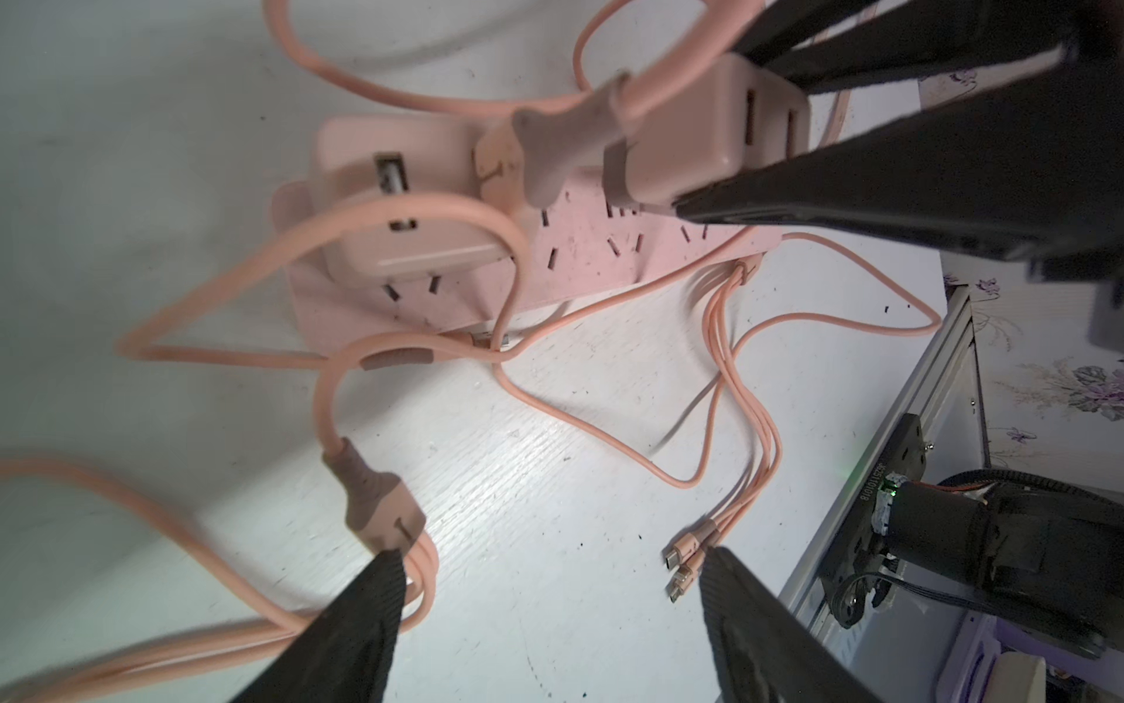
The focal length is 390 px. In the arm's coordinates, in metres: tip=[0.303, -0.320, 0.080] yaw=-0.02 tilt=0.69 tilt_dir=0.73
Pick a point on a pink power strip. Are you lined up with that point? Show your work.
Pink power strip: at (599, 247)
Spot straight below the gripper: (464, 482)
Gap right in the picture ≈ 0.043 m
Gap up in the picture ≈ 0.084 m
Picture right, in the arm's axes = (cos(yaw), sin(yaw)) = (cos(-0.02), sin(-0.02)) = (1.000, -0.020)
Picture up, in the arm's axes = (-sin(yaw), cos(yaw)) = (0.020, 1.000)
Move = gap right × picture right + gap up × picture up = 0.043 × (1.000, -0.020) + 0.084 × (0.020, 1.000) = (0.045, 0.083) m
Target = tip + move = (0.303, -0.320) + (0.045, 0.083) = (0.348, -0.237) m
Length of the move = √(0.045² + 0.083²) = 0.094 m
Lined up (within 0.02 m)? 0.094 ≥ 0.02, so no
